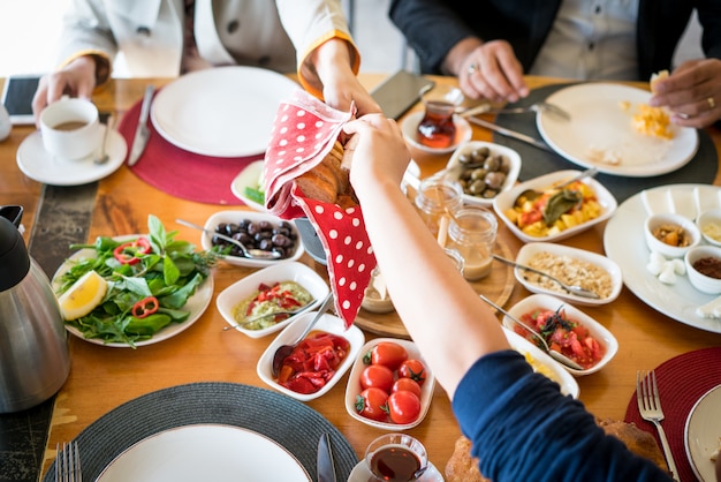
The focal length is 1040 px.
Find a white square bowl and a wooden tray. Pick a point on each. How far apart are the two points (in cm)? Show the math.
White square bowl: pixel (545, 185), depth ≈ 160.5 cm
Wooden tray: pixel (485, 286), depth ≈ 146.2 cm
Gap in the image plane ≈ 18.6 cm
Depth gap = 160.5 - 146.2 = 14.3 cm
Distance = √(gap in the image plane² + depth gap²) = √(18.6² + 14.3²) = 23.5 cm
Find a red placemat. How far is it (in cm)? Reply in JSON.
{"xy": [183, 166], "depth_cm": 162.3}
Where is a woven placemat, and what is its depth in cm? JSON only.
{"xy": [611, 182], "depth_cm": 164.7}
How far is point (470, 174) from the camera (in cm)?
161.3
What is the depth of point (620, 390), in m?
1.336
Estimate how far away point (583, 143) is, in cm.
171.3
